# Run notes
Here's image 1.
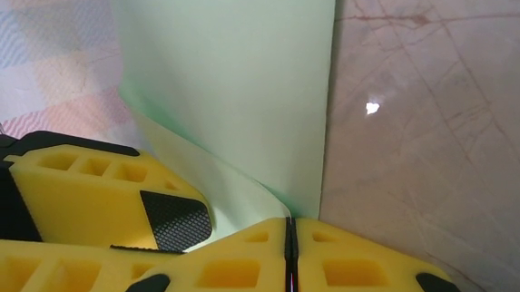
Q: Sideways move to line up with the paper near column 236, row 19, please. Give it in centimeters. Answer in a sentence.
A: The horizontal offset in the image from the tool tip to the paper near column 236, row 19 is 1.3 cm left.
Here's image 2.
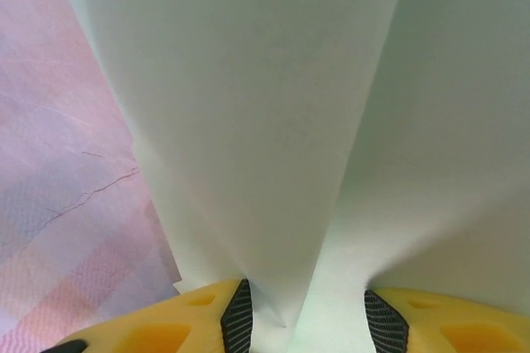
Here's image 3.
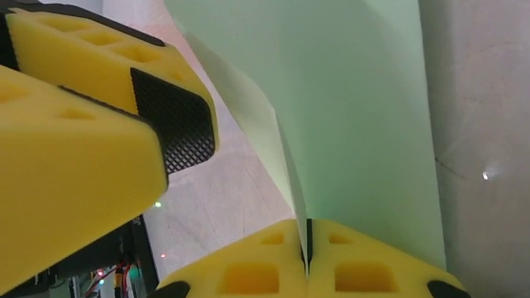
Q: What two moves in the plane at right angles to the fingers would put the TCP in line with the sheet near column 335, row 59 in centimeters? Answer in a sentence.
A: To line the gripper up with the sheet near column 335, row 59, it should move 0.7 cm right and 3.9 cm up.
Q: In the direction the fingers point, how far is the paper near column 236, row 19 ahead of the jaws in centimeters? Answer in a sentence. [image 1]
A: The gripper's remaining advance to be level with the paper near column 236, row 19 is 1.2 cm.
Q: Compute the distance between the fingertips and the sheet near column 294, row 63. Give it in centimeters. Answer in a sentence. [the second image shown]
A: The sheet near column 294, row 63 lies roughly 5.9 cm from the fingertips.
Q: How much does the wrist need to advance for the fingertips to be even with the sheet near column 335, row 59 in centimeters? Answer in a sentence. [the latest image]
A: The gripper's remaining advance to be level with the sheet near column 335, row 59 is 2.3 cm.
